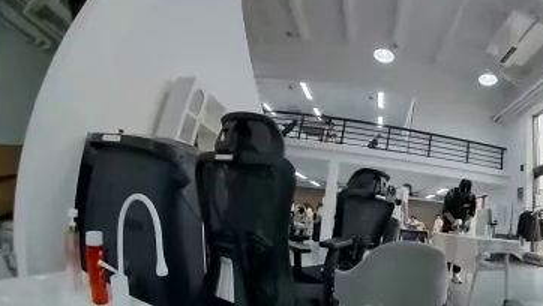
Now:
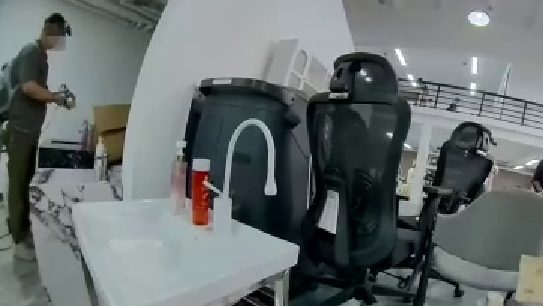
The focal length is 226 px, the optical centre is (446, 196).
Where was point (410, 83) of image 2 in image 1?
[316, 118]
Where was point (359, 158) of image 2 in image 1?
[249, 221]
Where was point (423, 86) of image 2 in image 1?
[329, 121]
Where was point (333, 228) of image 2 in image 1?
[231, 297]
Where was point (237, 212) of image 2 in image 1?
[134, 285]
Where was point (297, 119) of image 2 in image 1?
[187, 178]
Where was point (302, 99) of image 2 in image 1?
[191, 156]
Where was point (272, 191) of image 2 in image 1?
[163, 271]
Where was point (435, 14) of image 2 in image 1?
[342, 49]
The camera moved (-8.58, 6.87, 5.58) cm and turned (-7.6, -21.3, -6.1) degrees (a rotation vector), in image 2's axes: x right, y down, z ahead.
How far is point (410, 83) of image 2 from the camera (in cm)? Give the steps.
Match in image 1: (316, 118)
Lens distortion: too large to triangulate
Depth ≈ 598.5 cm
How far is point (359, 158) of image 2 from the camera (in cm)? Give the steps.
Match in image 1: (249, 221)
Lens distortion: too large to triangulate
Depth ≈ 75.5 cm
